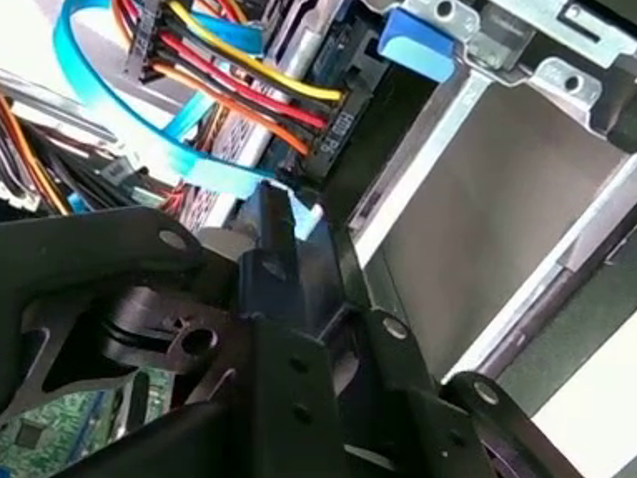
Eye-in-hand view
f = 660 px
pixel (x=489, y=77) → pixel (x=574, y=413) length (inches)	13.5
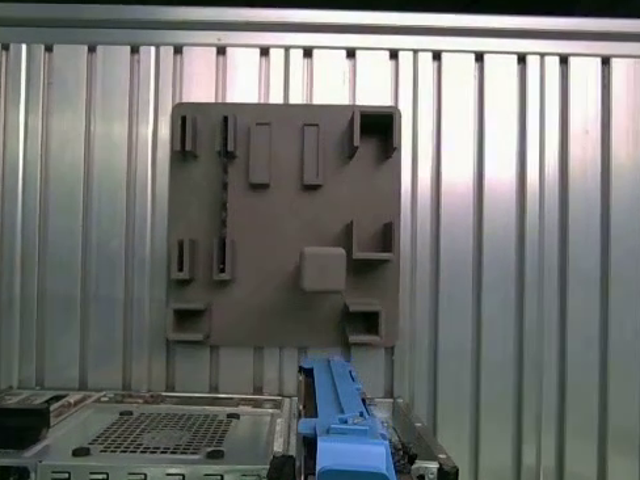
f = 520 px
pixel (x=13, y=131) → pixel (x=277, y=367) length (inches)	12.7
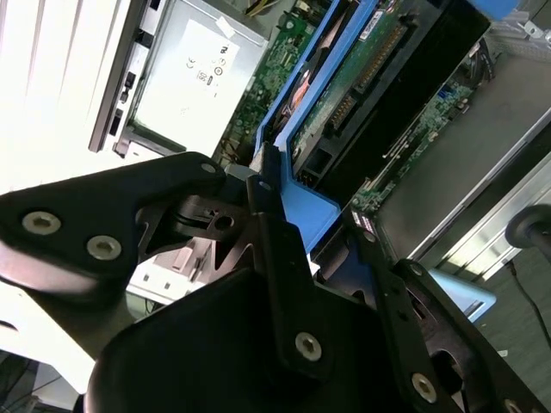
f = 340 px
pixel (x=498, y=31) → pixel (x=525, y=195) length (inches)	11.3
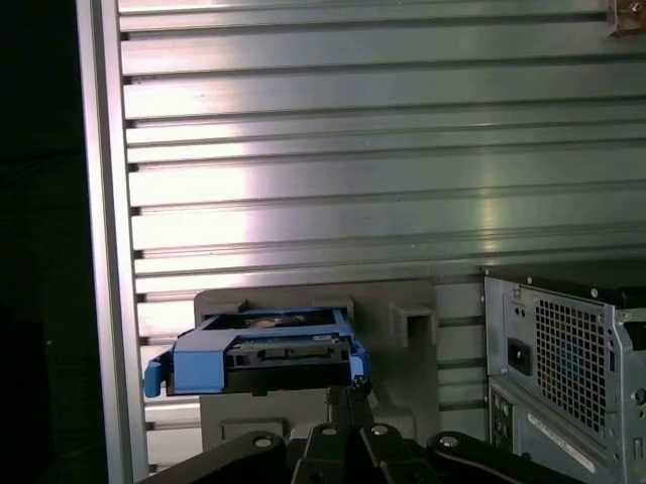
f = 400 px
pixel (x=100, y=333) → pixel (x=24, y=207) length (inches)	40.8
